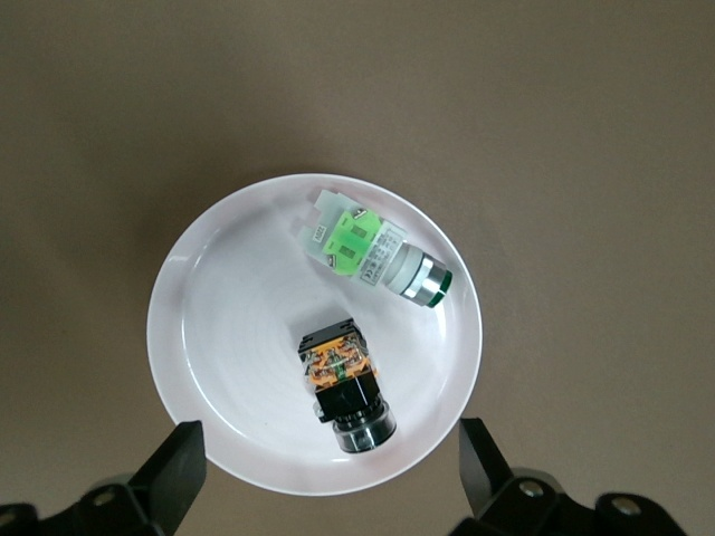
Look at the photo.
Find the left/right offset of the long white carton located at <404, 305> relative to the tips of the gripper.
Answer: no long white carton visible
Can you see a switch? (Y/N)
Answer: Y
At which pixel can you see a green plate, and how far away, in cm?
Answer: green plate not found
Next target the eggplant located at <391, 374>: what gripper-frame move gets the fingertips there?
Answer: can't see any eggplant
